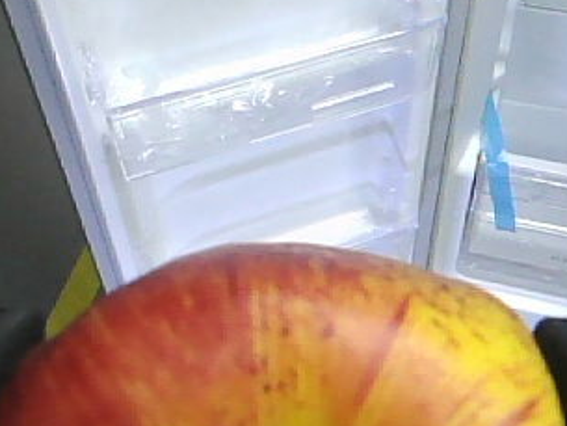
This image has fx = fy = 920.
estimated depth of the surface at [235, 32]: 740mm
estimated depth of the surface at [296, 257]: 101mm
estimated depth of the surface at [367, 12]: 770mm
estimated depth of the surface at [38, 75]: 700mm
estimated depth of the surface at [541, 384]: 98mm
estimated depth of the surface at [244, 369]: 91mm
